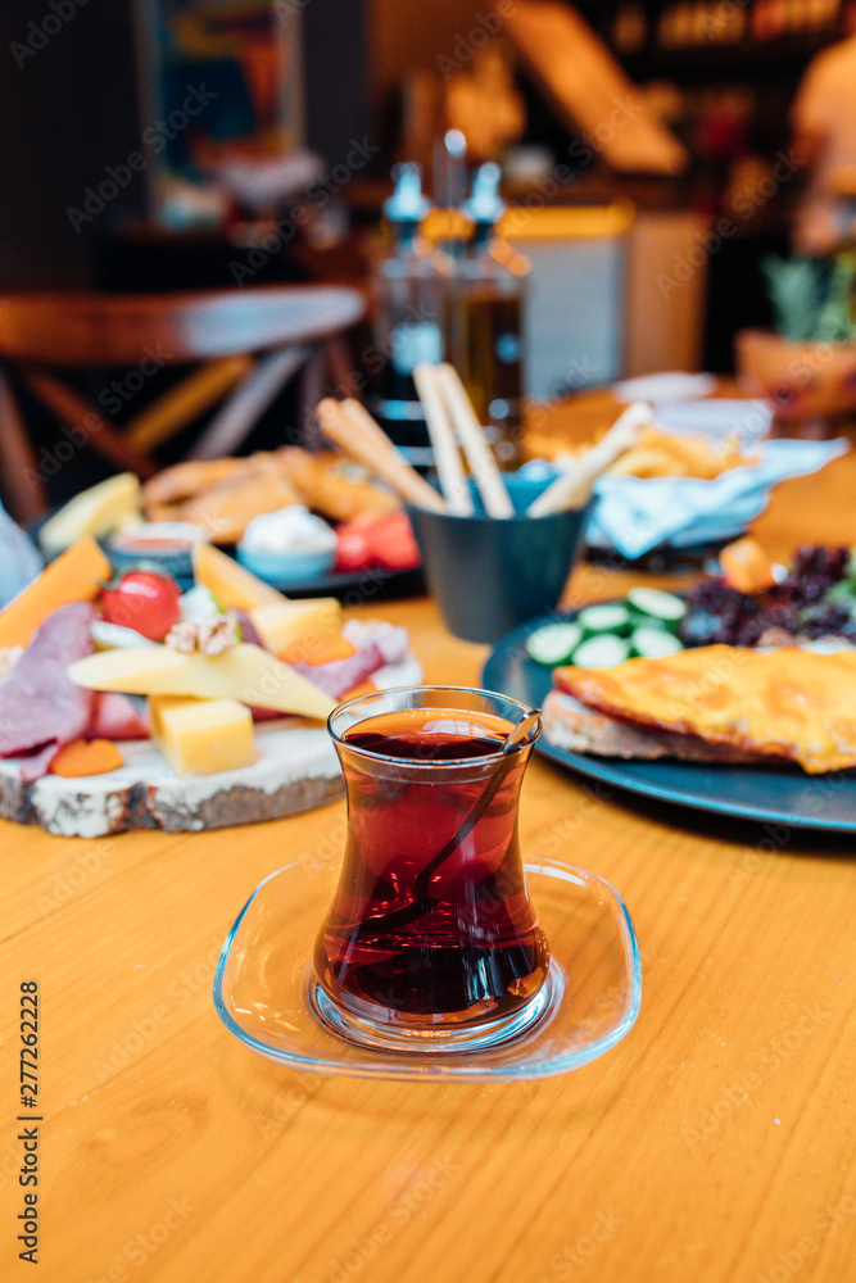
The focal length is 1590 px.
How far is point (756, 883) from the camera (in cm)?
51.4
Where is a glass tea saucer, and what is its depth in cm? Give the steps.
Location: (538, 1052)
Edges: (214, 983), (638, 983)
Apparent span = 638 - 214 = 424 px
True span ≈ 11.9 cm
Depth = focal length * true span / apparent span = 1590 * 11.9 / 424 = 44.6 cm
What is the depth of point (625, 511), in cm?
79.9
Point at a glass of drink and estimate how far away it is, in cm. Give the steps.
Location: (431, 874)
Edges: (429, 1048), (434, 687)
Apparent span = sqrt((434 - 429)^2 + (1048 - 687)^2) = 361 px
True span ≈ 10.0 cm
Depth = focal length * true span / apparent span = 1590 * 10.0 / 361 = 44.0 cm
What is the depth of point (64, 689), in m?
0.550
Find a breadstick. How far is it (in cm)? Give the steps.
Location: (475, 444)
Edges: (443, 363), (503, 516)
Apparent span = sqrt((503 - 443)^2 + (516 - 363)^2) = 164 px
True span ≈ 7.6 cm
Depth = focal length * true span / apparent span = 1590 * 7.6 / 164 = 73.7 cm
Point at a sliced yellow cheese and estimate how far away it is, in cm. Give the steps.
Location: (204, 678)
Edges: (71, 665), (333, 701)
Apparent span = sqrt((333 - 71)^2 + (701 - 665)^2) = 264 px
True span ≈ 9.2 cm
Depth = focal length * true span / apparent span = 1590 * 9.2 / 264 = 55.4 cm
